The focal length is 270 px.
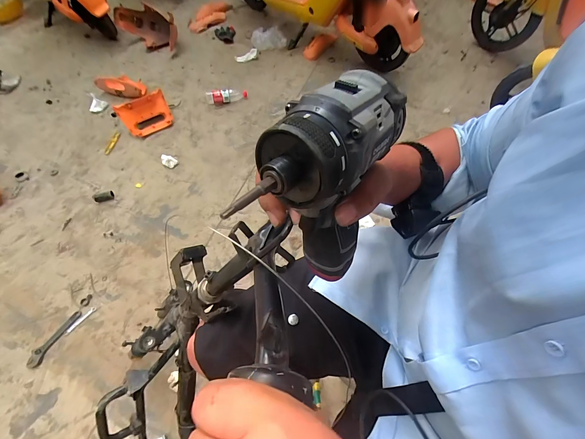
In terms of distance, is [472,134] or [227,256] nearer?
[472,134]

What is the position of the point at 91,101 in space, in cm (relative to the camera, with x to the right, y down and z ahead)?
(-104.1, -61.3, 140.9)

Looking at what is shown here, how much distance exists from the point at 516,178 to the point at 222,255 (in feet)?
3.198

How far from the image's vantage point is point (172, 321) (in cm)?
60.1

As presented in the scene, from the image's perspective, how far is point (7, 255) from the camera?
3.526 ft

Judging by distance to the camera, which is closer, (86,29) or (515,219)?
(515,219)

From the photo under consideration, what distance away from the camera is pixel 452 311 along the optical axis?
0.919 ft

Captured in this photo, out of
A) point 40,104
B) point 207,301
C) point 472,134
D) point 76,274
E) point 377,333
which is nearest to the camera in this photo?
point 472,134

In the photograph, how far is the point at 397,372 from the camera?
35.7cm

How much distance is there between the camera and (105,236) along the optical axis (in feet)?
3.606

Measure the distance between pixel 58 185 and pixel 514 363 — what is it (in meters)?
1.654

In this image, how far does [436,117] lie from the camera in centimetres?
145.5

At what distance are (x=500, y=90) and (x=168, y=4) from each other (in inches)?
89.39

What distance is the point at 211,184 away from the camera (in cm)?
122.8

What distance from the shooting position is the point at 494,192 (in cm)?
21.0

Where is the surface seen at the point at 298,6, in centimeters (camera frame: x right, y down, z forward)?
(3.7, -129.7, 165.9)

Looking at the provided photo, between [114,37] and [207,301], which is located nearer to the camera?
[207,301]

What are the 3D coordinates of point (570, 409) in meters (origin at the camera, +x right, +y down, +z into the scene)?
(0.176, 0.120, 0.172)

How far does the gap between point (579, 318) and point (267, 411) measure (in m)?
0.187

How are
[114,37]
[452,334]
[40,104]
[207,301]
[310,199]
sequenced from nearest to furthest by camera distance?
1. [310,199]
2. [452,334]
3. [207,301]
4. [40,104]
5. [114,37]

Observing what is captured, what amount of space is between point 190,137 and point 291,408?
1.440 meters

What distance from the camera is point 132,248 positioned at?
107.0 cm

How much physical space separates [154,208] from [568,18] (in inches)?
82.27
